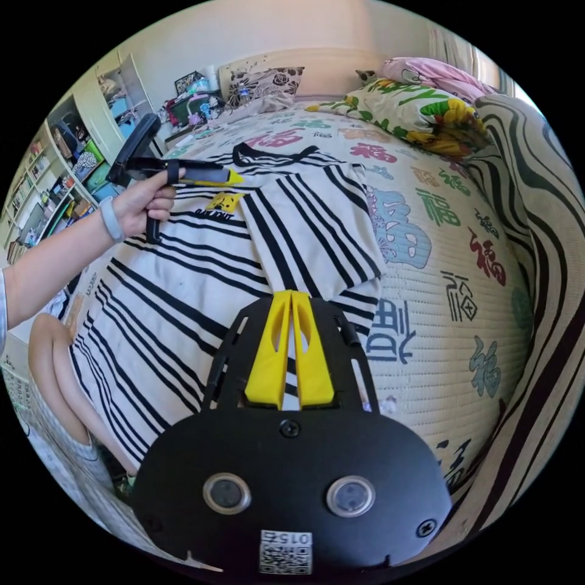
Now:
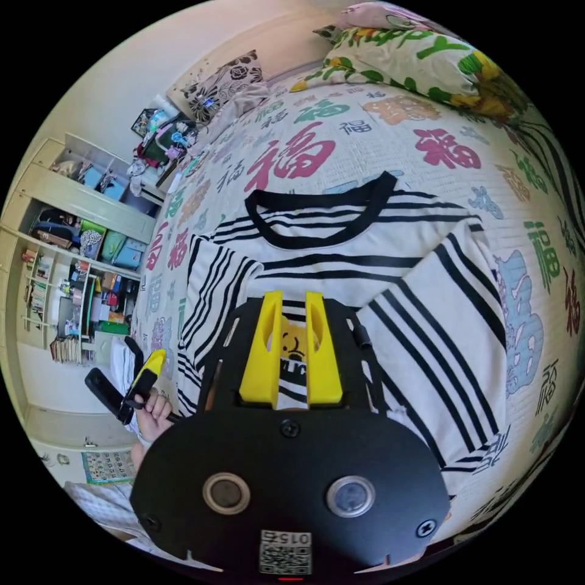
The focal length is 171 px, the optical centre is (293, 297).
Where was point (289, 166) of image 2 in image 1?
[269, 141]
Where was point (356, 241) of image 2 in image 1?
[281, 167]
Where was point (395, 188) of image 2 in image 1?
[315, 151]
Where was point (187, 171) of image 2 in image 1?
[199, 136]
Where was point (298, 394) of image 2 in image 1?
[208, 225]
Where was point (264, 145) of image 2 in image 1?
[263, 132]
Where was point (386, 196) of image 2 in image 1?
[308, 154]
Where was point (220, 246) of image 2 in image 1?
hidden
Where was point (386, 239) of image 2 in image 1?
[298, 168]
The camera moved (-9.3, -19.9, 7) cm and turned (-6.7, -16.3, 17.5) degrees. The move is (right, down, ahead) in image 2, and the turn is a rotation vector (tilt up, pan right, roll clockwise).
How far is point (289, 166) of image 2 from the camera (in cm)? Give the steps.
Match in image 1: (269, 141)
Lens distortion: too large to triangulate
Depth by eye ~ 25.0 cm
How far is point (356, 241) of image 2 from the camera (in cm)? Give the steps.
Match in image 1: (281, 167)
Lens distortion: too large to triangulate
Depth by eye ~ 16.9 cm
